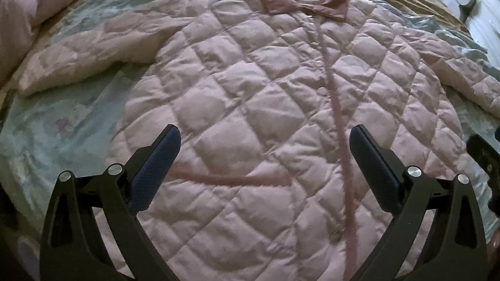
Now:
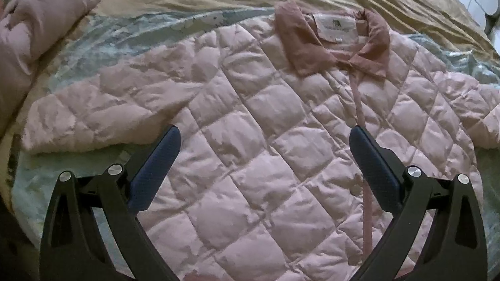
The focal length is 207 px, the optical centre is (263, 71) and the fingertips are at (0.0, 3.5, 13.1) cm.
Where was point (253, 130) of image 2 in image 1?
[233, 46]
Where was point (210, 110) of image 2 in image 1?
[199, 32]
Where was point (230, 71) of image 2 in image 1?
[216, 10]
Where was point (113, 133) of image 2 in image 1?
[116, 50]
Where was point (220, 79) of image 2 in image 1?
[208, 14]
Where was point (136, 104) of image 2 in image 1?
[138, 31]
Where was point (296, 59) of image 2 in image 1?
[269, 4]
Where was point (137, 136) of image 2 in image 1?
[137, 51]
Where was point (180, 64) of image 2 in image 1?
[177, 6]
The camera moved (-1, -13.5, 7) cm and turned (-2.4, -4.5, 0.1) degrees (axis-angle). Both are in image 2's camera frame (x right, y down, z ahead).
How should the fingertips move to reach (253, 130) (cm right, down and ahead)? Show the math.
In image 1: (233, 46)
Lens distortion: small
With the camera's turn undone = (233, 46) rotated by (2.4, 4.5, -0.1) degrees = (249, 37)
Parallax in y = 37 - 130 = -93 px
Pixels from centre = 37 - 71 = -34 px
Depth = (focal length * move down - pixels from centre * move ahead) / parallax = (207 * (-13.5) - (-34) * 7) / (-93) = (-2794.5 - (-238)) / (-93) = -2556.5 / (-93) = 27.5 cm
Right of the camera ~ -1.4 cm
Down from the camera ~ 8.1 cm
Offset = (right, down, depth) - fingertips = (-1.4, 8.1, 27.5) - (0.0, 3.5, 13.1) = (-1.4, 4.6, 14.4) cm
Is that point where the fingertips would close? no
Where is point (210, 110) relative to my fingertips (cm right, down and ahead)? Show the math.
In image 1: (199, 32)
Lens distortion: small
With the camera's turn undone = (199, 32) rotated by (2.4, 4.5, -0.1) degrees = (216, 24)
Parallax in y = 24 - 110 = -86 px
Pixels from centre = 24 - 71 = -47 px
Depth = (focal length * move down - pixels from centre * move ahead) / parallax = (207 * (-13.5) - (-47) * 7) / (-86) = (-2794.5 - (-329)) / (-86) = -2465.5 / (-86) = 28.7 cm
Right of the camera ~ -7.6 cm
Down from the camera ~ 5.6 cm
Offset = (right, down, depth) - fingertips = (-7.6, 5.6, 28.7) - (0.0, 3.5, 13.1) = (-7.6, 2.1, 15.6) cm
Is that point where the fingertips would close? no
